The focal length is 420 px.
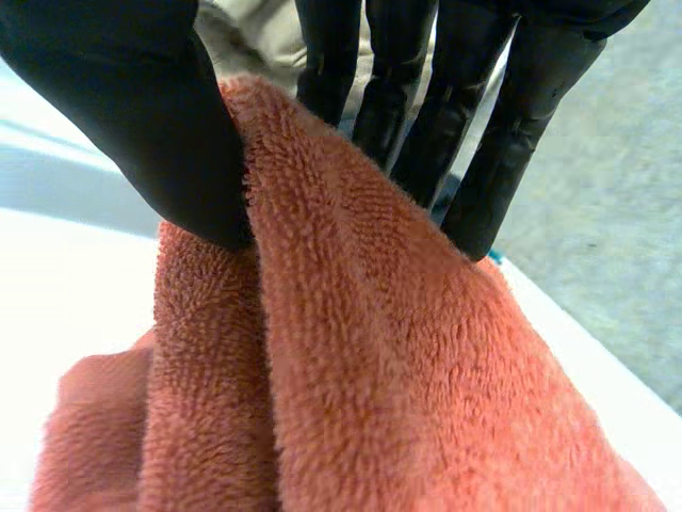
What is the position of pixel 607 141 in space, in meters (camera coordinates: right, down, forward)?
(0.413, -0.170, 0.634)

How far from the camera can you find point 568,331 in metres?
0.552

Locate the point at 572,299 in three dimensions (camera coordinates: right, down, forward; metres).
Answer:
(0.356, 0.070, 0.630)

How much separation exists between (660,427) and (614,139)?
412 millimetres

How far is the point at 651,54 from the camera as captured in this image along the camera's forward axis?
0.611 metres

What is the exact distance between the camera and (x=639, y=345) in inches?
21.61

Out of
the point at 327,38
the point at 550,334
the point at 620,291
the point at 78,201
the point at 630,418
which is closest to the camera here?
the point at 327,38

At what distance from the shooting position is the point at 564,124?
697mm

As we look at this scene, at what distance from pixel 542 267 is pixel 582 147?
200mm

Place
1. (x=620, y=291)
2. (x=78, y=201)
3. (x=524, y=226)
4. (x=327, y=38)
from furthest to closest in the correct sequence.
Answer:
(x=524, y=226), (x=620, y=291), (x=78, y=201), (x=327, y=38)

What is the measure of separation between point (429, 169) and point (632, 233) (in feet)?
1.966

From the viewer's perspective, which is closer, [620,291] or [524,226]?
[620,291]

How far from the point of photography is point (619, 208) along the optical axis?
1.977 feet

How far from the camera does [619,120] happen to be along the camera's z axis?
0.628m

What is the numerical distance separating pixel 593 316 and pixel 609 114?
0.312 m

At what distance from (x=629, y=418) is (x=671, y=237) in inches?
11.01

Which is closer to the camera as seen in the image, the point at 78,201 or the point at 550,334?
the point at 78,201

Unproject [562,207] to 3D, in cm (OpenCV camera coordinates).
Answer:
(36.1, -7.3, 67.1)

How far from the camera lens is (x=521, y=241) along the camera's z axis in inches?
28.25

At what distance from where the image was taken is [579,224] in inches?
25.35

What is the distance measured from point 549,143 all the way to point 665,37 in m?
0.200

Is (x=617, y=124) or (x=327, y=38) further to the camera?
(x=617, y=124)

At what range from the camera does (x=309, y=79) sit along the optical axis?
0.136 m
